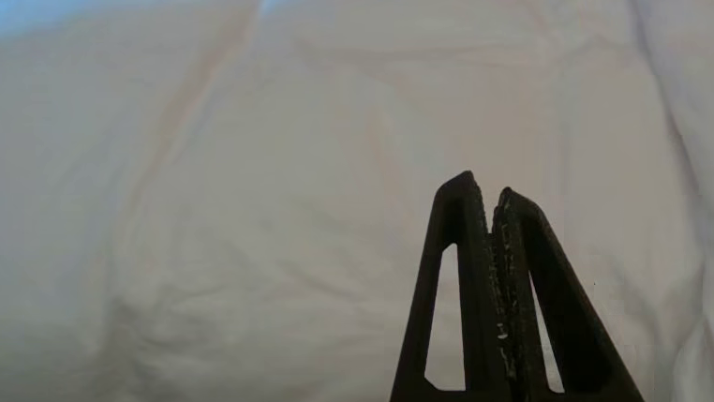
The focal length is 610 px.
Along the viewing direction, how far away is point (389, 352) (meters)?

It's about 0.405 m away.

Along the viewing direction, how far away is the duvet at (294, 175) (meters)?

It's about 0.479 m away.

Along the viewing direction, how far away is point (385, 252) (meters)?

It's about 0.429 m away.

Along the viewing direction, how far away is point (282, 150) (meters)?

It's about 0.498 m away.

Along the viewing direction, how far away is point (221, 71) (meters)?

It's about 0.595 m away.

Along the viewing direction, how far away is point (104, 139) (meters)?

It's about 0.541 m away.

